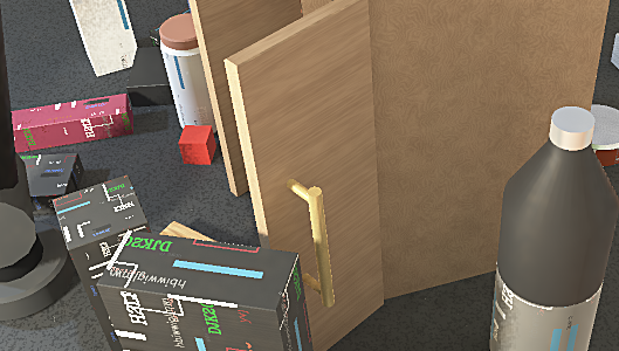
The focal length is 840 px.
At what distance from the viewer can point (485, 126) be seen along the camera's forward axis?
0.75 metres

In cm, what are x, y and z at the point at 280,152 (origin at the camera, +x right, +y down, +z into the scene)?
(-2.2, -1.7, 64.0)

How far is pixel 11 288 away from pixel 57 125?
0.27 meters

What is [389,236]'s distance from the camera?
0.81m

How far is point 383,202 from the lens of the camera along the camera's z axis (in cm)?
78.0

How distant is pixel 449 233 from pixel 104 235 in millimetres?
332

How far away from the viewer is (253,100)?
0.59m

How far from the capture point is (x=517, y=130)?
76.0 cm

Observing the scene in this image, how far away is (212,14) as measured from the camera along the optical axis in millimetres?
849

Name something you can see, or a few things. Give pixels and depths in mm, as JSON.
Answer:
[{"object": "cube", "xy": [197, 144], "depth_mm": 1039}, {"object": "bottle", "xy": [550, 267], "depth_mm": 625}, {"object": "box", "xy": [149, 80], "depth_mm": 1145}]

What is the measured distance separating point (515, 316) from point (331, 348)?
0.22 m

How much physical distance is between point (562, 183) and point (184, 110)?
59.5 centimetres

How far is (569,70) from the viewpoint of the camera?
727 millimetres

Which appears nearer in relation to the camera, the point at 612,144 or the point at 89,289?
the point at 89,289

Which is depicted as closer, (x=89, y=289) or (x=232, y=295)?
(x=232, y=295)

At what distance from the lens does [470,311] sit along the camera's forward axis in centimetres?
85.1

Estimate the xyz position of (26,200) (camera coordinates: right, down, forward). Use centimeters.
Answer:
(-27.8, 2.5, 85.2)
